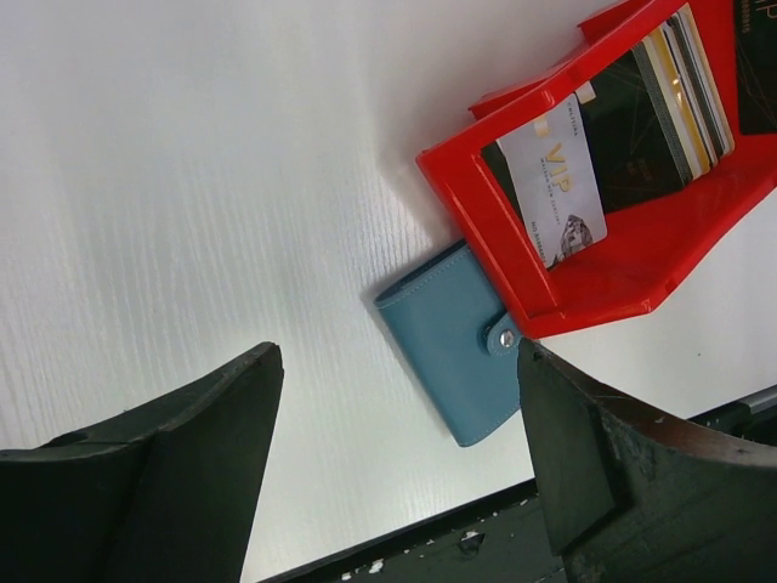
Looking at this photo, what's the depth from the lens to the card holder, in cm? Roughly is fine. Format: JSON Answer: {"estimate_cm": 26}
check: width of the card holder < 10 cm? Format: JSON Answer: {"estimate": true}
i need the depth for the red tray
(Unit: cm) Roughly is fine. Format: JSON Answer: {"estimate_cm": 24}
